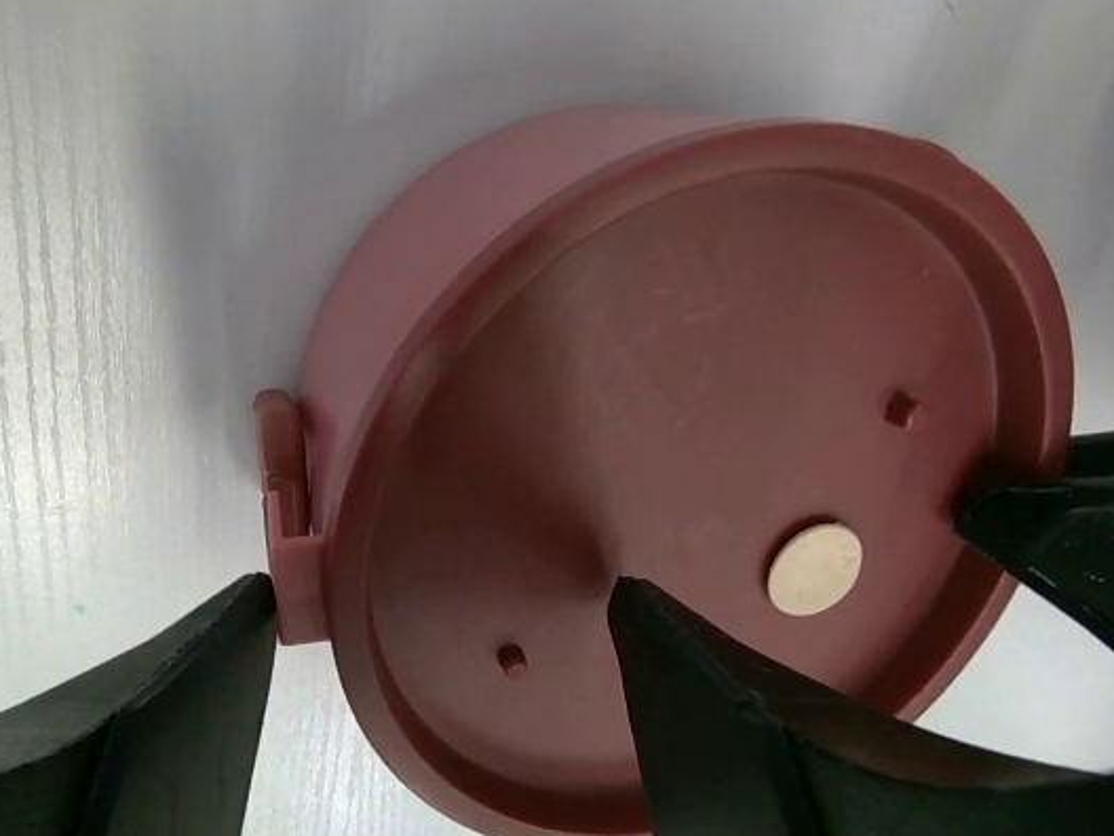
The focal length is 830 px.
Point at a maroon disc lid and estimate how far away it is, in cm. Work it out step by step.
Position in the image: (769, 332)
Edge pixels: (337, 654), (1057, 291)
Size in the image = sqrt((1057 - 337)**2 + (654 - 291)**2) = 806 px
Physical size ~ 14.2 cm
Depth = focal length * physical size / size in the image = 830 * 14.2 / 806 = 14.6 cm
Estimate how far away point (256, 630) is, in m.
0.134
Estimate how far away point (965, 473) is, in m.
0.165
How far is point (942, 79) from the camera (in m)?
0.192
